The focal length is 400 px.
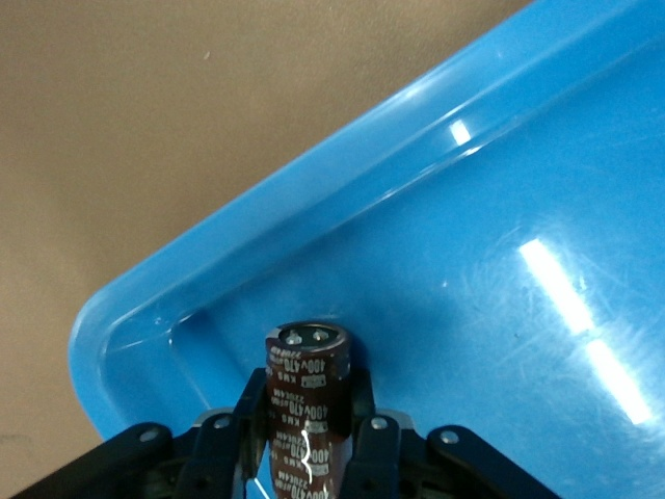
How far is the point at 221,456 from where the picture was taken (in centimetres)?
9.5

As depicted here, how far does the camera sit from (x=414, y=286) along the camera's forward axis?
0.476 ft

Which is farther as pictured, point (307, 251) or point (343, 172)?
point (307, 251)

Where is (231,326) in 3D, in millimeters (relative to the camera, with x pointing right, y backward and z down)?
(-42, -162, 29)

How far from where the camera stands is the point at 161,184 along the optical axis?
159mm

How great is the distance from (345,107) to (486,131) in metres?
0.048

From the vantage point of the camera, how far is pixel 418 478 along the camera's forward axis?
0.106 meters

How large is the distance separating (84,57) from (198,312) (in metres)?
0.108

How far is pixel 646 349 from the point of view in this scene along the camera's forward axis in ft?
0.442

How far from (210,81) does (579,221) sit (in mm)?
138

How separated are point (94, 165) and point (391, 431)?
0.497ft

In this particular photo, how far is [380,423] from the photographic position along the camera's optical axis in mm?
117

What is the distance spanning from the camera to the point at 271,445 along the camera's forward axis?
14.2cm

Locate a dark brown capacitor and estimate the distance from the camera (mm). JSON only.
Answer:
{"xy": [306, 384], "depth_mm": 132}

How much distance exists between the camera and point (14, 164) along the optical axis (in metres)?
0.170

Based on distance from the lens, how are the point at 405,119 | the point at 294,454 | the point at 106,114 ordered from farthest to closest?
the point at 106,114, the point at 294,454, the point at 405,119

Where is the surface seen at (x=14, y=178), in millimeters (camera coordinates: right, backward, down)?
(-138, -171, -32)

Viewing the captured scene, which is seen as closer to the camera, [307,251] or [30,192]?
[307,251]
